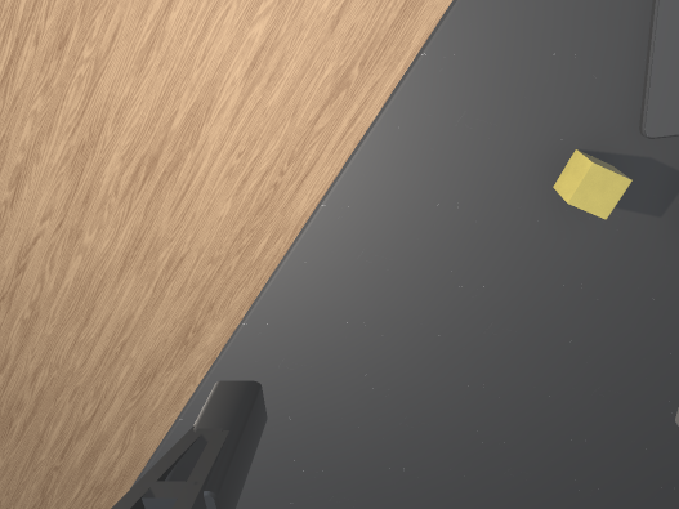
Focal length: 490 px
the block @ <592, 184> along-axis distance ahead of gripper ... 303 millimeters
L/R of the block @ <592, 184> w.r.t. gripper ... Right
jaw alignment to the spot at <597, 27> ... 135 millimeters to the right, 67 millimeters up
